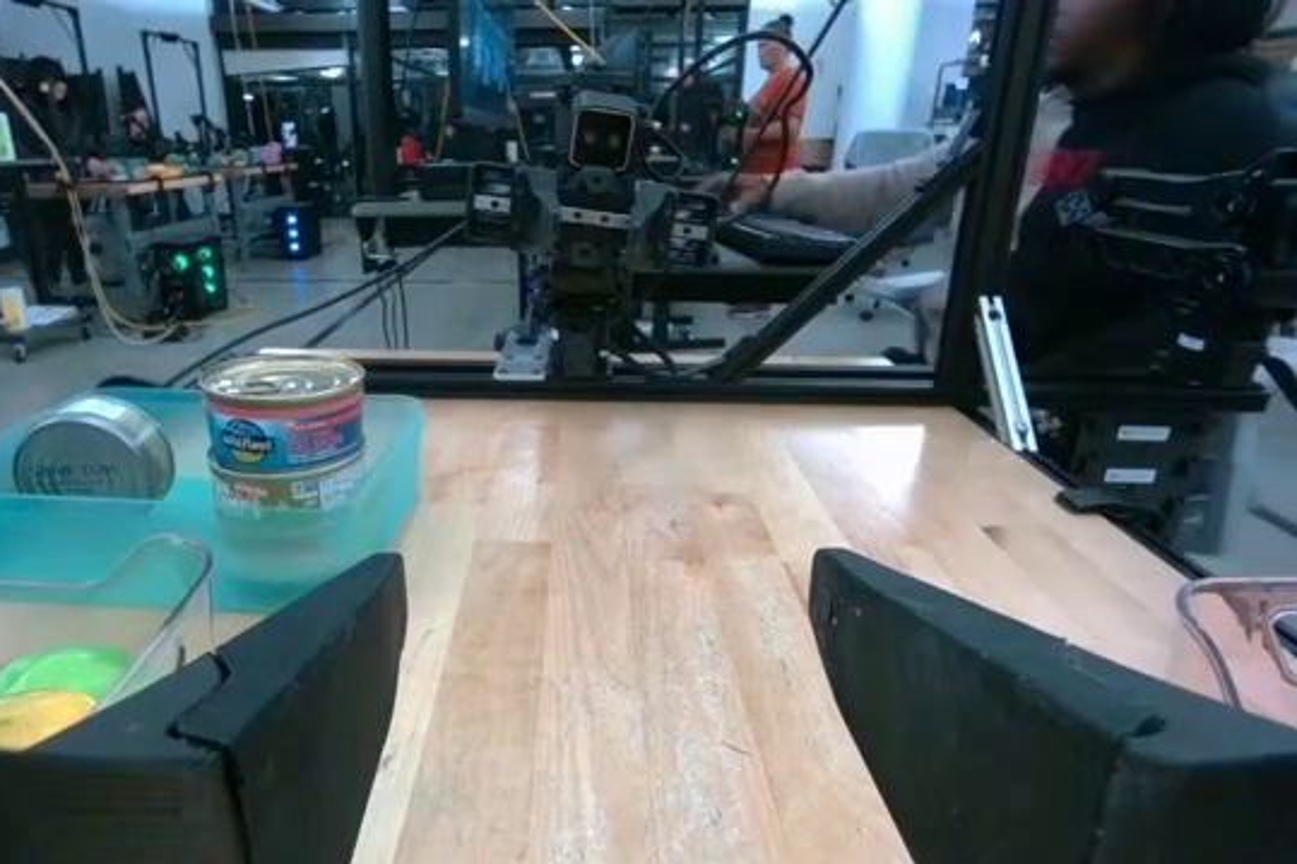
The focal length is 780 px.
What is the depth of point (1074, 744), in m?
0.061
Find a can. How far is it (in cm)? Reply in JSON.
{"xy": [280, 395], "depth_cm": 40.6}
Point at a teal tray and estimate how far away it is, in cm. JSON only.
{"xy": [3, 533], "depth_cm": 41.5}
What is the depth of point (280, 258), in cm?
569.9
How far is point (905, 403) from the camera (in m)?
0.744
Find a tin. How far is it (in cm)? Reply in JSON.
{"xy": [314, 489], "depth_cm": 41.5}
